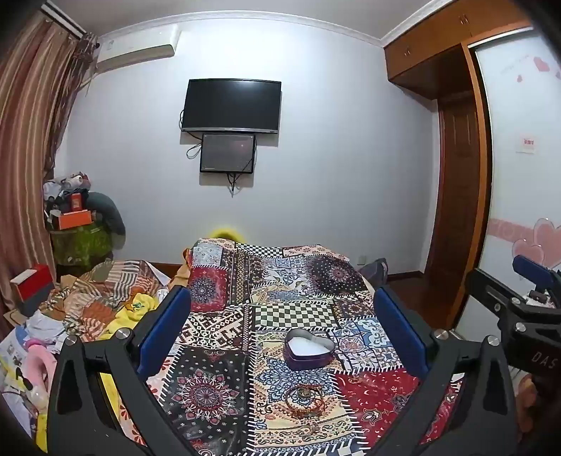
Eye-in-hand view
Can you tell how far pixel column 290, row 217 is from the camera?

5.7 ft

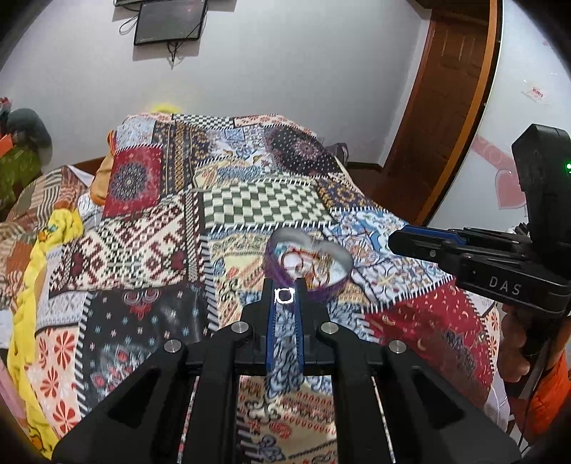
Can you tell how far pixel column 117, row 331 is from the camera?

0.5 ft

